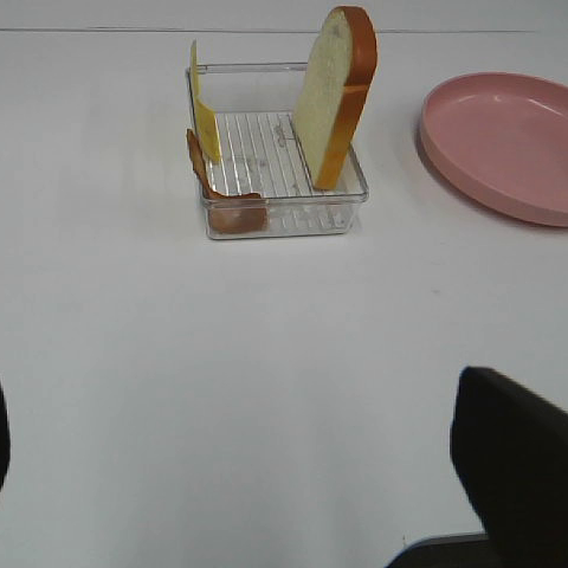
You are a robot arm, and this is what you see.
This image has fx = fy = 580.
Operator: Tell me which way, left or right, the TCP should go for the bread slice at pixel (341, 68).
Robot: Right.
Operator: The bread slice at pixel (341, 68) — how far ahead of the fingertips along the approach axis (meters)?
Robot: 0.38 m.
